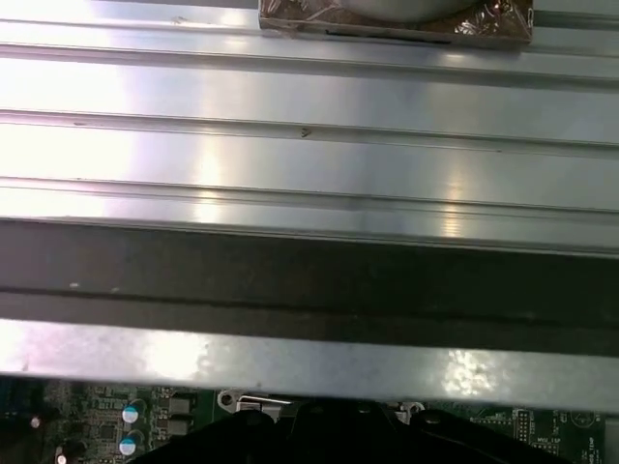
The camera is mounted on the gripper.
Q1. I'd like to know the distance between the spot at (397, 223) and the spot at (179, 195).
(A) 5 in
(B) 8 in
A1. A

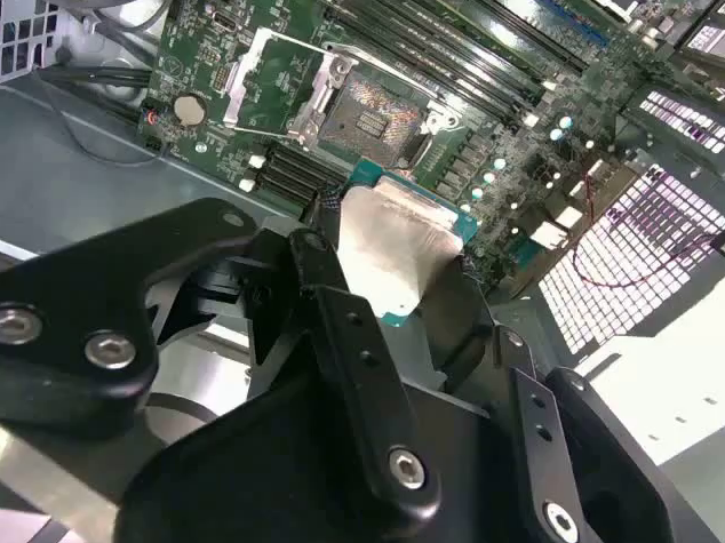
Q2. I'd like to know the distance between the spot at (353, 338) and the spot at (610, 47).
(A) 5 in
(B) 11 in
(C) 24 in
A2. B

